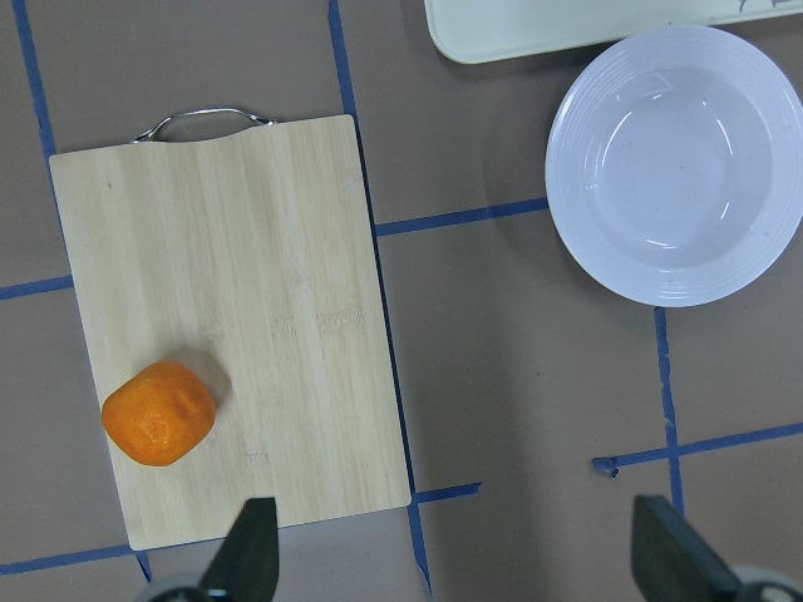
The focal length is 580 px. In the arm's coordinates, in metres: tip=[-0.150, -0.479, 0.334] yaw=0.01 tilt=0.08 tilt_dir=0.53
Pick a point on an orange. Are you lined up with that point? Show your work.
Orange: at (157, 417)
Where the gripper would land: (395, 342)
Offset right in the image: about -0.174 m
Offset up in the image: about -0.038 m
Image right, in the arm's axes = (cos(yaw), sin(yaw)) = (cos(0.01), sin(0.01)) = (1.000, 0.010)
Image up, in the arm's axes = (-sin(yaw), cos(yaw)) = (-0.010, 1.000)
Move = offset right * image right + offset up * image up = -0.174 * (1.000, 0.010) + (-0.038) * (-0.010, 1.000) = (-0.174, -0.040) m
Goal = tip + move = (-0.150, -0.479) + (-0.174, -0.040) = (-0.324, -0.519) m
Length of the move = sqrt((-0.174)^2 + (-0.040)^2) = 0.179 m
Lined up (within 0.02 m)? 0.179 >= 0.02, so no
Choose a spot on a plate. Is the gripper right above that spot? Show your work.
Plate: at (675, 147)
Where the gripper would land: (395, 342)
Offset right in the image: about 0.241 m
Offset up in the image: about 0.159 m
Image right, in the arm's axes = (cos(yaw), sin(yaw)) = (cos(0.01), sin(0.01)) = (1.000, 0.010)
Image up, in the arm's axes = (-sin(yaw), cos(yaw)) = (-0.010, 1.000)
Move = offset right * image right + offset up * image up = 0.241 * (1.000, 0.010) + 0.159 * (-0.010, 1.000) = (0.239, 0.161) m
Goal = tip + move = (-0.150, -0.479) + (0.239, 0.161) = (0.089, -0.318) m
Length of the move = sqrt(0.239^2 + 0.161^2) = 0.288 m
Lined up (within 0.02 m)? 0.288 >= 0.02, so no
